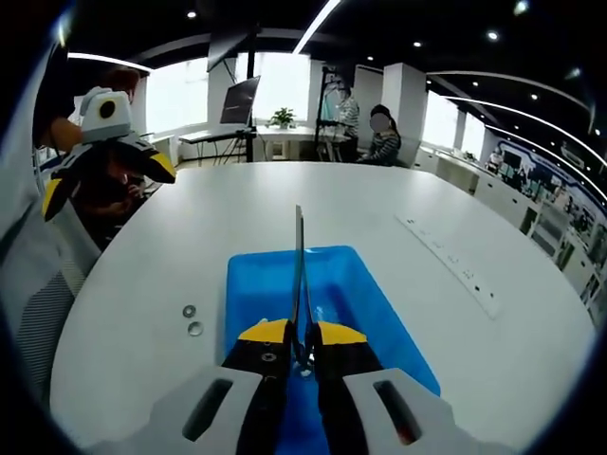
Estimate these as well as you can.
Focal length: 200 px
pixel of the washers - (194, 328)
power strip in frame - Yes.
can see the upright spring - No.
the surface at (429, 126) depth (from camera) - 3.77 meters.
